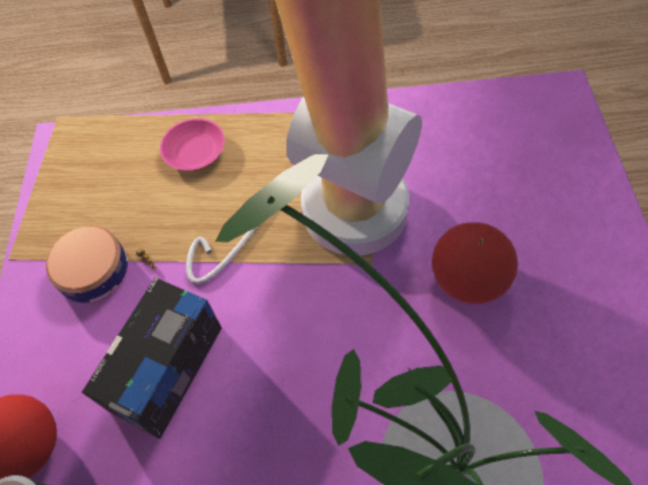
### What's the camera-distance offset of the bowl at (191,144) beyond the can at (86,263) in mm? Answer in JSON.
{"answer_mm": 115}

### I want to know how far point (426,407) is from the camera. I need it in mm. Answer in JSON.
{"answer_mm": 484}

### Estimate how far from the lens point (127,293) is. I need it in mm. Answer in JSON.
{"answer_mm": 664}

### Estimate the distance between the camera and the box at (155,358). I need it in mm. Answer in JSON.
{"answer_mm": 545}

